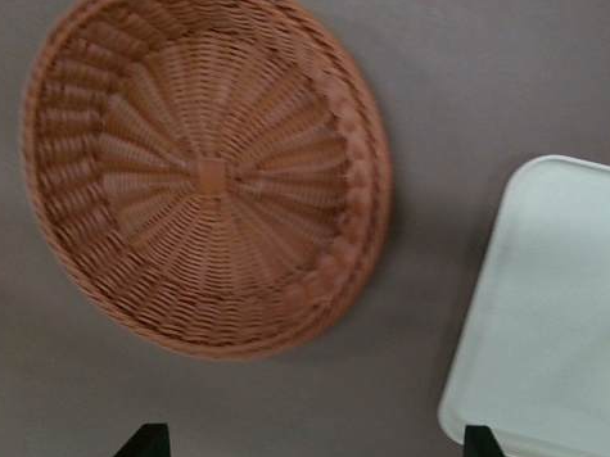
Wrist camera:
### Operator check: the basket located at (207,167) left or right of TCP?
Left.

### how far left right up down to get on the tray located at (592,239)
19.8 centimetres to the right, 3.9 centimetres up.

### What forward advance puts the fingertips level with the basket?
Approx. 26.5 centimetres.

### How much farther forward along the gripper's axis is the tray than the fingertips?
Approx. 23.5 centimetres.

